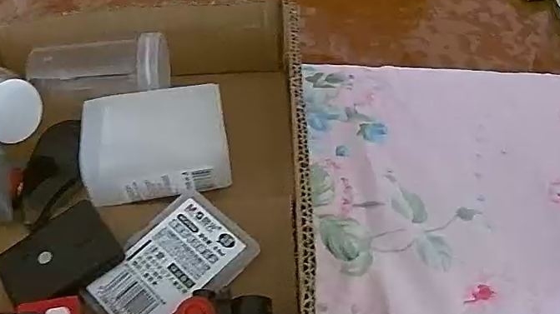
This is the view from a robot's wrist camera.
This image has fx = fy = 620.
From the viewpoint of someone looking back toward the camera, is the white plastic container located at (x=158, y=144) on their left or right?
=> Right
If the image centre were the origin and the x-axis pointed left, would the labelled flat case located at (x=191, y=266)'s x value be negative or positive?
=> Positive
